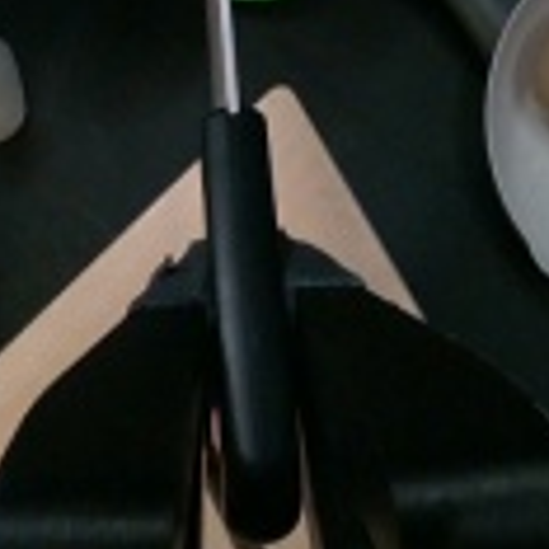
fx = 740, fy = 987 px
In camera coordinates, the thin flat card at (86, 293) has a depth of 24 centimeters.
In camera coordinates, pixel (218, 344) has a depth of 11 centimeters.
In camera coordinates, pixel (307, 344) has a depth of 10 centimeters.
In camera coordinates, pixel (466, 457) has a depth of 8 centimeters.
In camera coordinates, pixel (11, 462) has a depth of 8 centimeters.
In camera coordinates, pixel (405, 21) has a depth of 34 centimeters.
